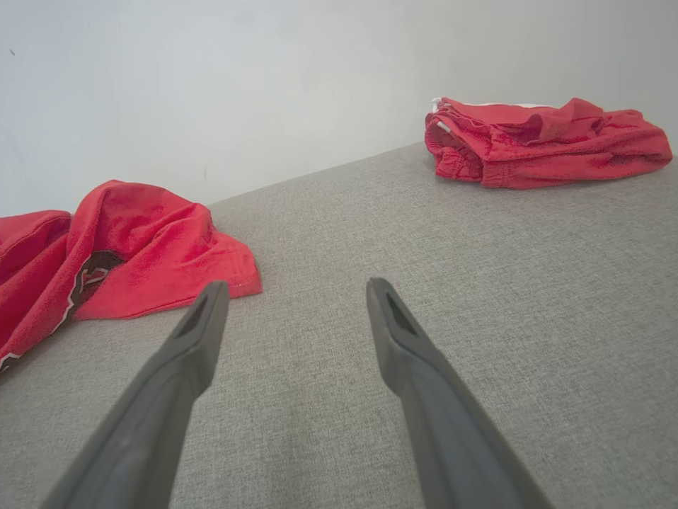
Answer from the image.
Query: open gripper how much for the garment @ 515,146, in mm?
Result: Around 56 mm, I'd say.
